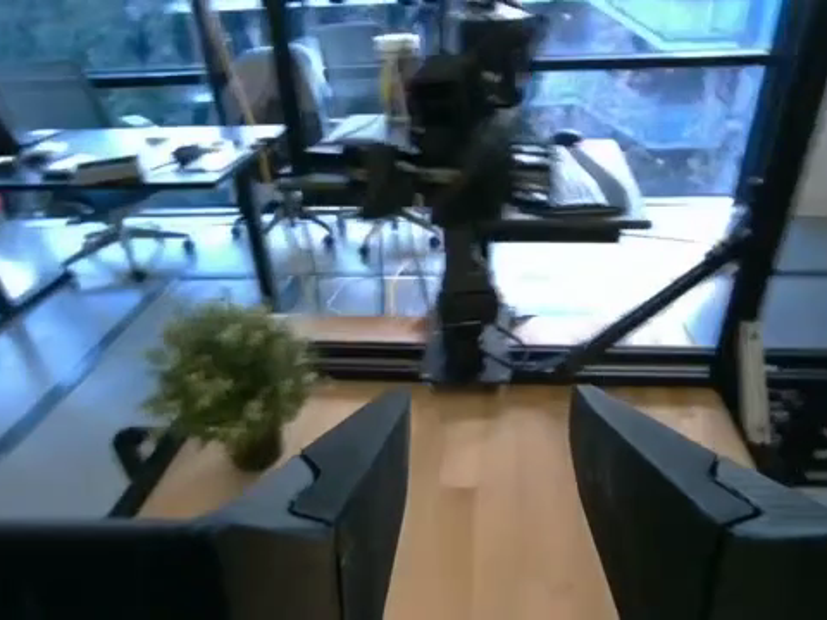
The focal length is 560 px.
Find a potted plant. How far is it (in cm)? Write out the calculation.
Location: (230, 360)
Edges: (162, 339), (297, 412)
Size in pixels = sqrt((297 - 162)^2 + (412 - 339)^2) = 153 px
Actual size: about 15.7 cm
Depth = focal length * actual size / size in pixels = 560 * 15.7 / 153 = 57.5 cm
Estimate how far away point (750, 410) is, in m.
0.712
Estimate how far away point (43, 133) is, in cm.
259.1
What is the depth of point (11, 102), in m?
3.086
